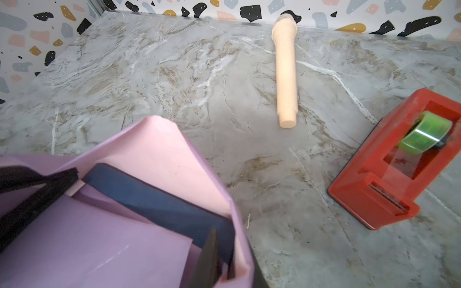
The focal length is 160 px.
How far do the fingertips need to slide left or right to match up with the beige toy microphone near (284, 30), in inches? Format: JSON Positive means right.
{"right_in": 4}

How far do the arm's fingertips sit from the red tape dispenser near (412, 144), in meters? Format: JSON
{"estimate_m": 0.21}

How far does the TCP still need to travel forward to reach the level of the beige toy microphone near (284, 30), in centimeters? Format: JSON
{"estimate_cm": 30}

